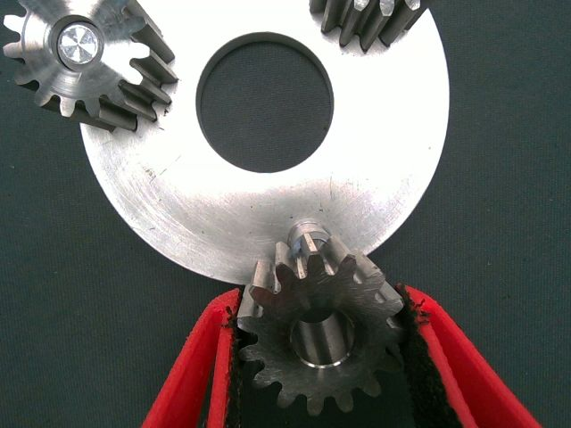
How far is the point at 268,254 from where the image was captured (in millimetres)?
130

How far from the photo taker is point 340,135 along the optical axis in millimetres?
126

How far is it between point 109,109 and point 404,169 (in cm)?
10.1

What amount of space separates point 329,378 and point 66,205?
0.379ft

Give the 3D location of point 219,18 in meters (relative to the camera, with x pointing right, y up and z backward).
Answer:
(-0.024, 0.071, -0.120)

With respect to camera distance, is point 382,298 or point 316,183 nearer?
point 382,298

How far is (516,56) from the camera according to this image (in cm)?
12.9

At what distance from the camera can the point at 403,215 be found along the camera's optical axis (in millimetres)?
129

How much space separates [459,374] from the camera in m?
0.07

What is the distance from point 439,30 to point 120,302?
161 millimetres

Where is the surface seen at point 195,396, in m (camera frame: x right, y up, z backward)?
(-0.019, -0.037, -0.072)

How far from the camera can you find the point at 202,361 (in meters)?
0.07

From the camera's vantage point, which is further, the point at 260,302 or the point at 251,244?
the point at 251,244

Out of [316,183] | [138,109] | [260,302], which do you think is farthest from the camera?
[316,183]

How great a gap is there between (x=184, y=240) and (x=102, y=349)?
0.06 metres

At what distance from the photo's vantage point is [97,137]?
0.402 ft

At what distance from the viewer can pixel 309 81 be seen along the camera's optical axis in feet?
0.42

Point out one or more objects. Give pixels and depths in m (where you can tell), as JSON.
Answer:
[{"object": "small silver-grey toothed gear", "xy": [320, 334], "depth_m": 0.088}, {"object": "free short silver pin", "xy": [309, 234]}]
